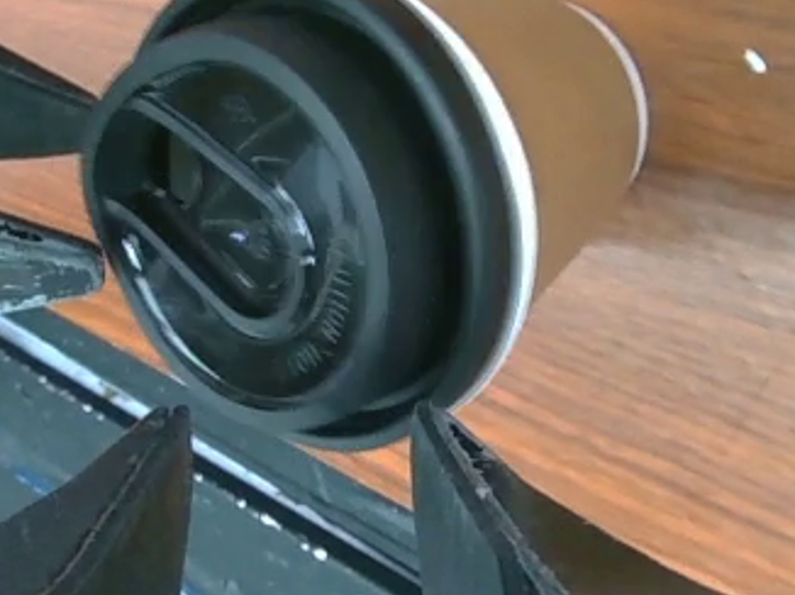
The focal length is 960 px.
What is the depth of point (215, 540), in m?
0.384
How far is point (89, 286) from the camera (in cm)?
18.4
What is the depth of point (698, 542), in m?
0.251
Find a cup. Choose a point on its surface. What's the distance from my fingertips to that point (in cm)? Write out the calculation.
Where the fingertips would meet: at (298, 418), depth ~ 14.9 cm
Cup: at (325, 203), depth ~ 15.1 cm
Ahead = object depth - fingertip depth = 15.1 - 14.9 = 0.2 cm
Right of the fingertips ~ 0.4 cm
Down from the fingertips ~ -3.3 cm
Straight-line distance = sqrt(ahead**2 + right**2 + down**2) = sqrt(0.2**2 + 0.4**2 + (-3.3)**2) = 3.3 cm
